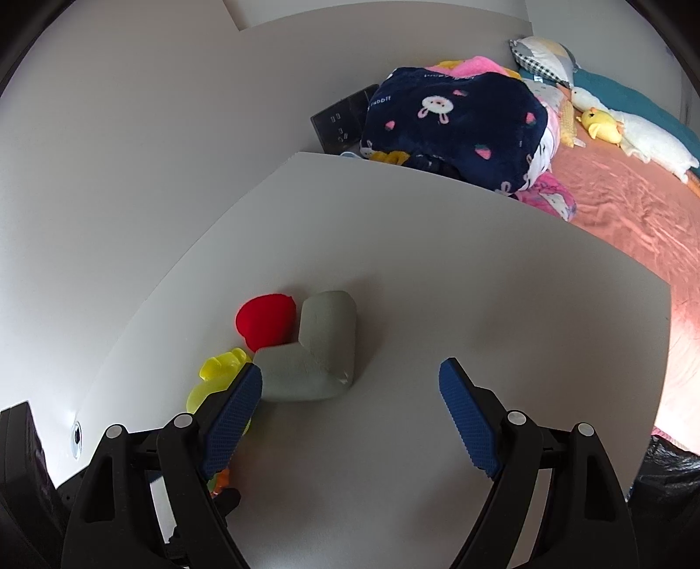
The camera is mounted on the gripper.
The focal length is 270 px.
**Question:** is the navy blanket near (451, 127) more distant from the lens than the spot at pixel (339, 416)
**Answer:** Yes.

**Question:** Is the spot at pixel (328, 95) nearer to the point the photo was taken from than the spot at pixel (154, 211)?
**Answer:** No.

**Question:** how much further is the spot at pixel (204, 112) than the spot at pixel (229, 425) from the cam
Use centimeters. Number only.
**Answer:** 15.0

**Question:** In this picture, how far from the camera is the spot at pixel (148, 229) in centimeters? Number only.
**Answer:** 24.7

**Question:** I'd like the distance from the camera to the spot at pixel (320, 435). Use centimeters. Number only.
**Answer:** 14.2

